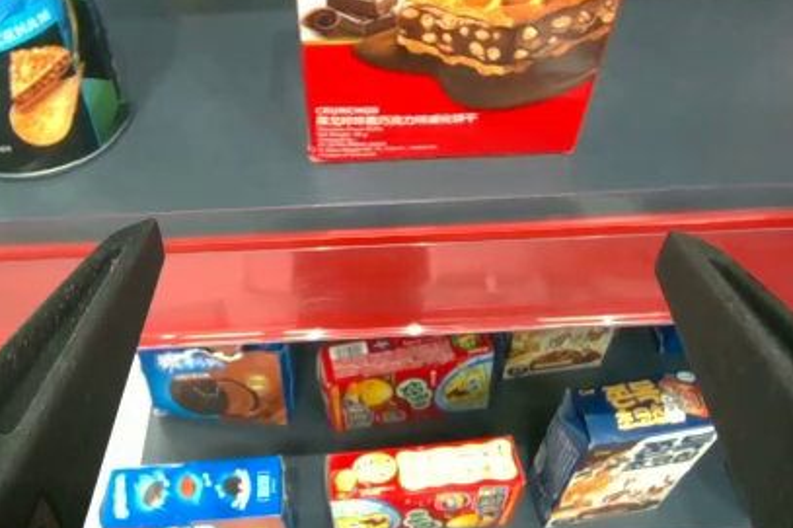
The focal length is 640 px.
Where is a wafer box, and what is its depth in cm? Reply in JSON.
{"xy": [460, 14], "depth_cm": 18.3}
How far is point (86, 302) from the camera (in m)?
0.102
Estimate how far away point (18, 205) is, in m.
0.216
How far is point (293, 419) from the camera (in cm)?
57.2
